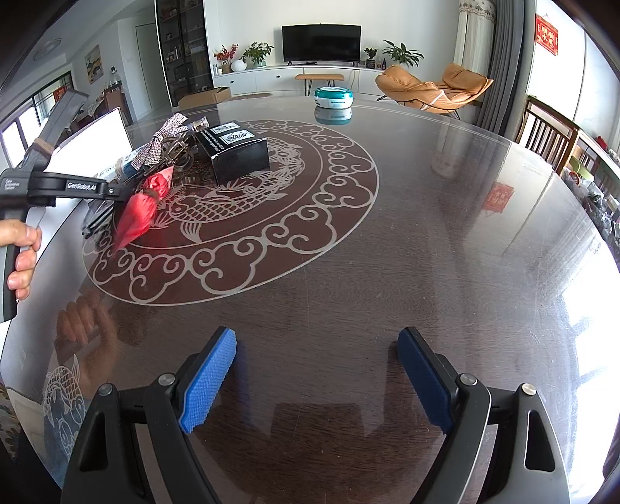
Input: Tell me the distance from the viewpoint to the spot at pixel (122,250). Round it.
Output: 16 cm
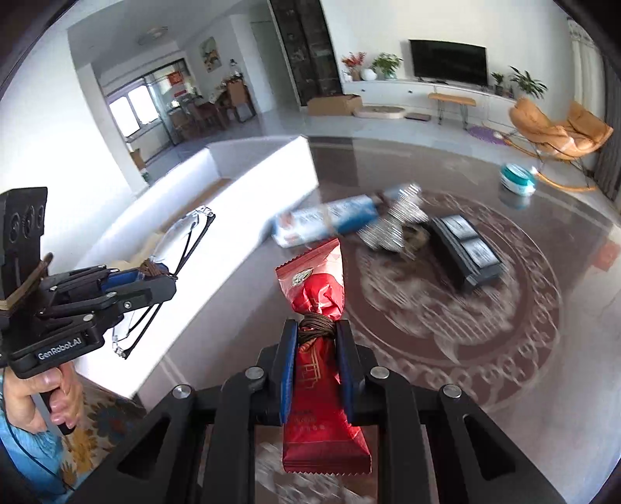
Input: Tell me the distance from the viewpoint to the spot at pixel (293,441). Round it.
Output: 7 cm
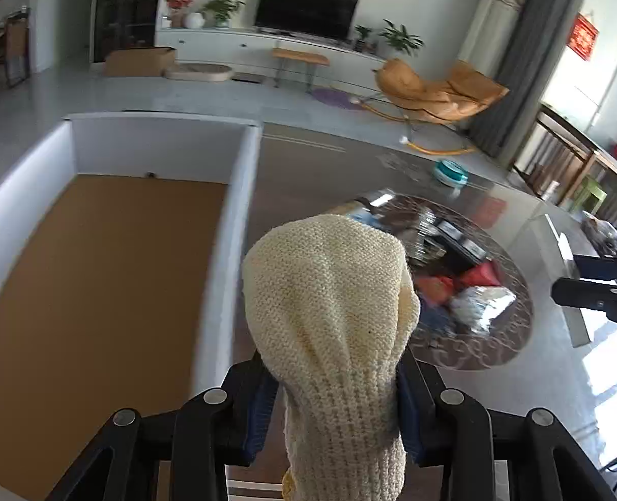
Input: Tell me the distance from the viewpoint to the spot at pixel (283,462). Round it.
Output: 22 cm
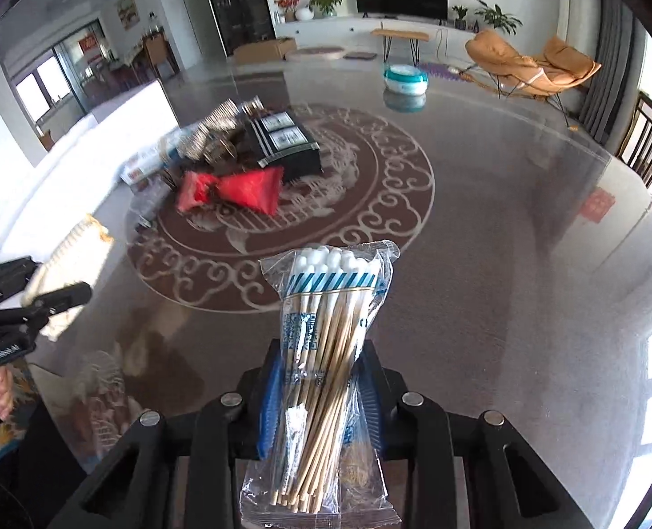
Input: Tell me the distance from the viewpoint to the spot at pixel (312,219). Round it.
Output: 22 cm
